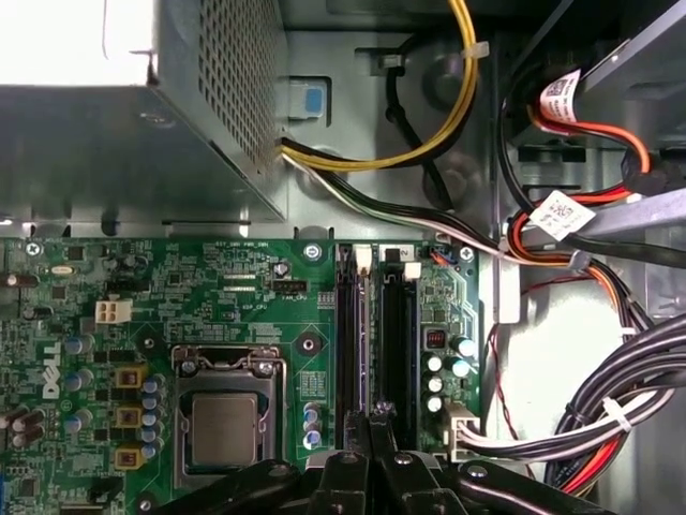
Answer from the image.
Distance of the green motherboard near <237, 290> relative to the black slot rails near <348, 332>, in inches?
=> 2.2 inches
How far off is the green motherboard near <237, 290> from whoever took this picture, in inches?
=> 7.9 inches
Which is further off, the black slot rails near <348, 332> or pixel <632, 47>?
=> the black slot rails near <348, 332>
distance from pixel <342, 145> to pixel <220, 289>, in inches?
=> 3.7 inches
